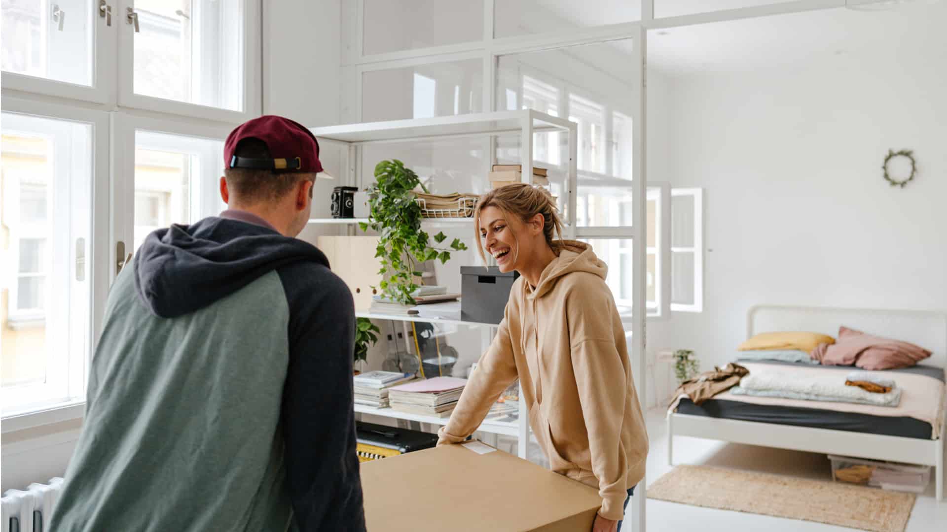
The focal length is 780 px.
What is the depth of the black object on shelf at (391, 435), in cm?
308.0
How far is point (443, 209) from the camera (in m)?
3.053
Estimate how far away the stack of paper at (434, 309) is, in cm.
314.1
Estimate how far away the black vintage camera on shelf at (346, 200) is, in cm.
342.6
